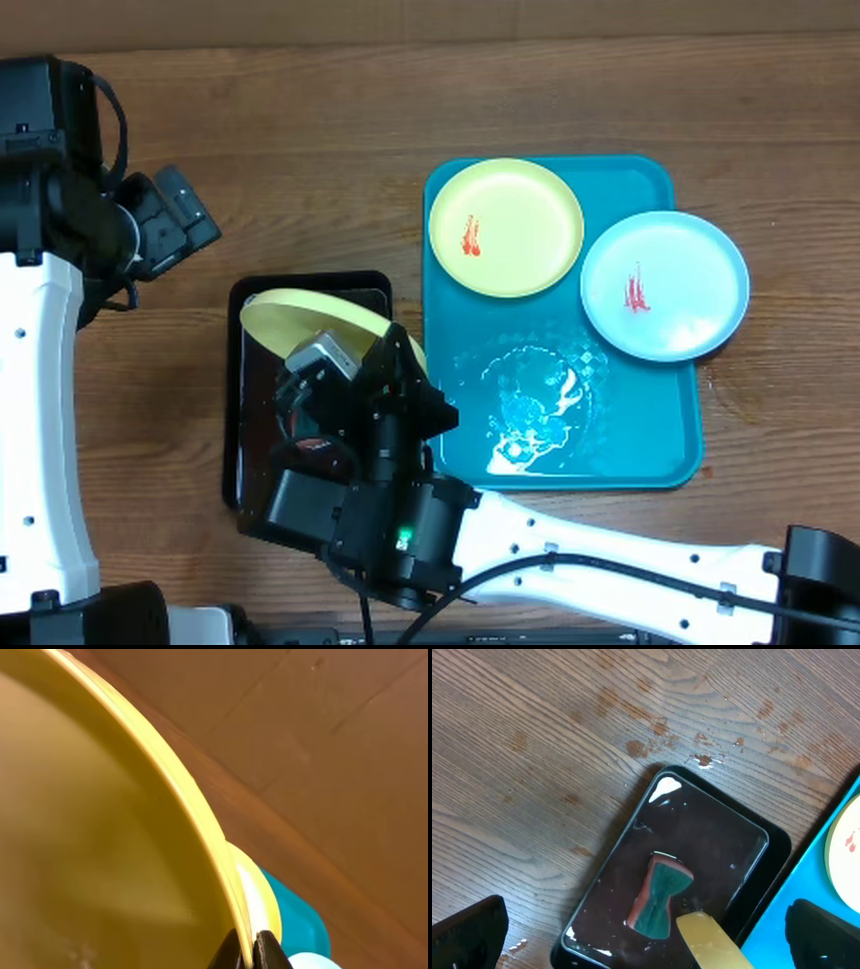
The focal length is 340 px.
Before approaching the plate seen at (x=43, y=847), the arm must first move 2.7 in to the left and 0.7 in up.
